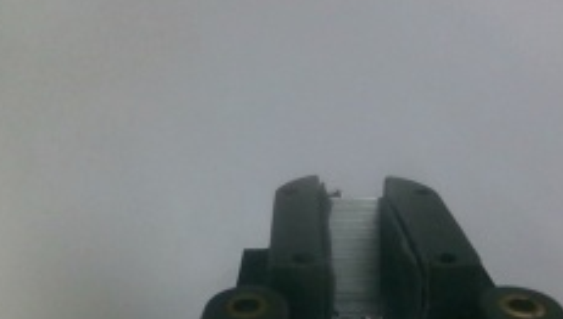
The surface at (40, 15) appears at a camera distance of 24.0 centimeters.
The surface at (271, 127) has a depth from the camera of 19.3 centimeters.
The picture puts the surface at (159, 210) at a depth of 18.0 centimeters.
The surface at (361, 54) sits 20.8 centimeters from the camera.
The distance of the surface at (40, 15) from the surface at (361, 54) is about 14.3 centimeters.
From the lens, the surface at (393, 110) is about 19.3 centimeters away.
The picture puts the surface at (57, 96) at a depth of 21.3 centimeters.
